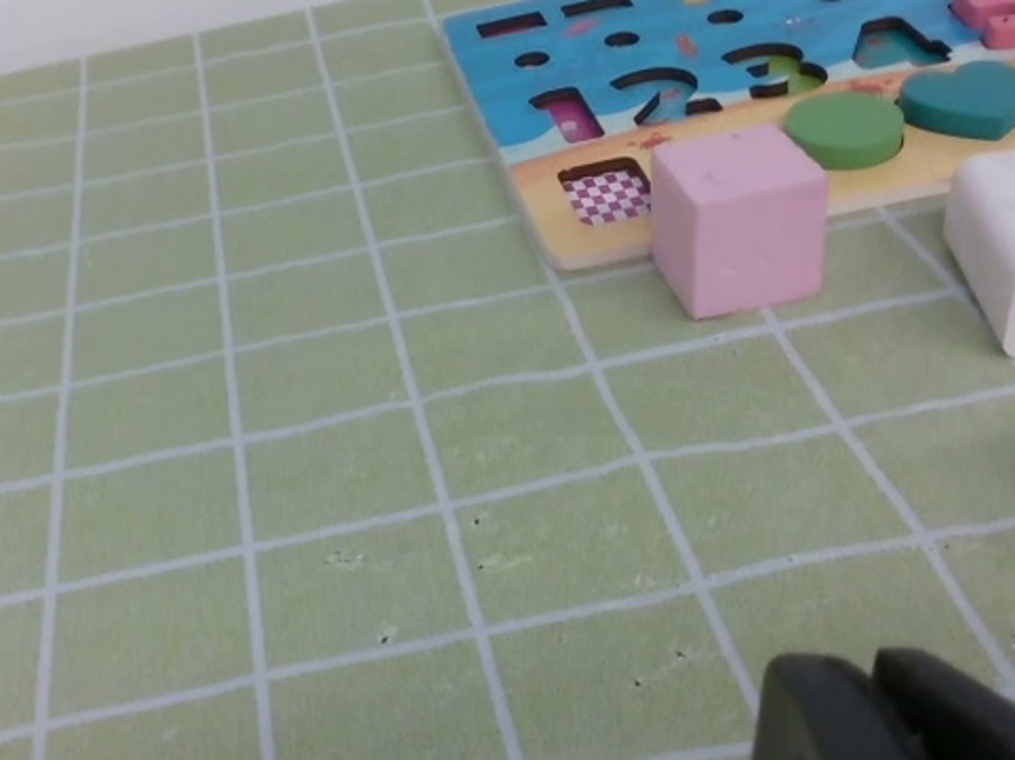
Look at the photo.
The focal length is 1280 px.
Operator: What width must the gripper clear to close on the pink cube seen at (738, 196)?
Robot: approx. 4.7 cm
Operator: Which is farther away in this picture, the pink cube seen at (738, 196) or the board?
Robot: the board
Operator: Q: distance between the white block seen at (990, 203) and the pink cube seen at (738, 196)?
Robot: approx. 6.3 cm
